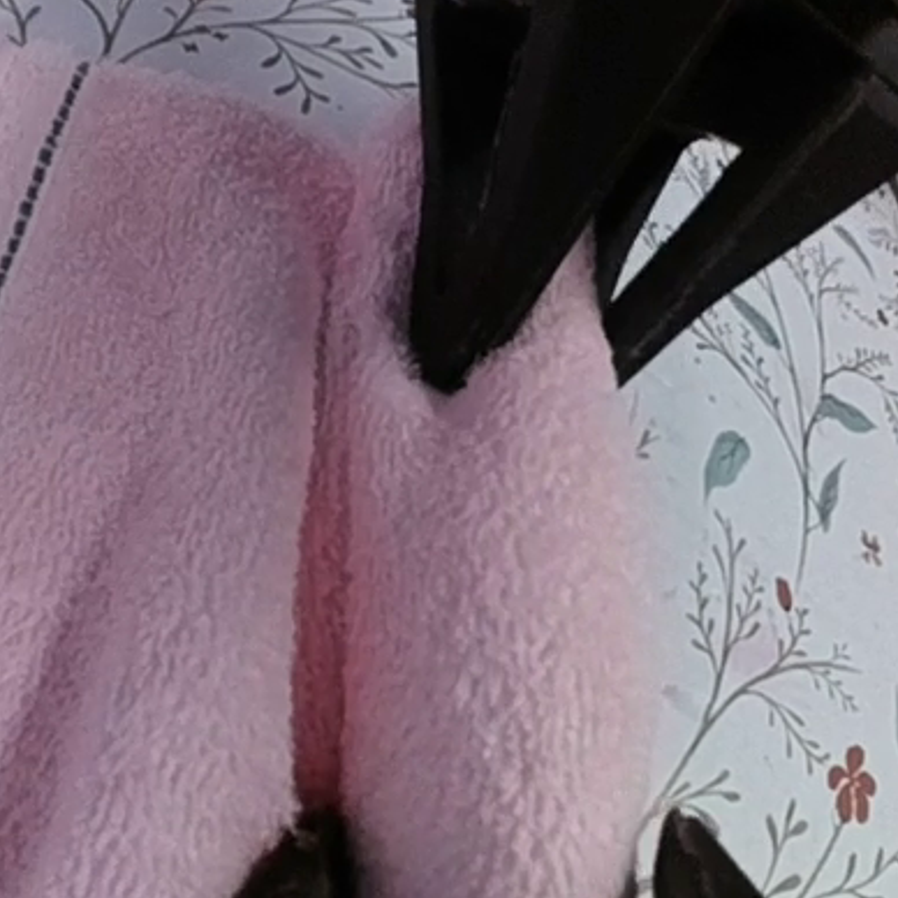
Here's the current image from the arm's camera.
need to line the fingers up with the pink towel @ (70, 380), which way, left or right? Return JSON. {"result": "left"}
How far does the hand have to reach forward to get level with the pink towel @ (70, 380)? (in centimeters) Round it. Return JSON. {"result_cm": 3}
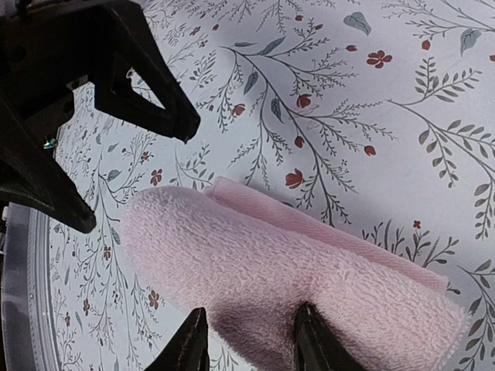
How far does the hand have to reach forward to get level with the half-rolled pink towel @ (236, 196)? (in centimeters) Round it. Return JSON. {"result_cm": 7}
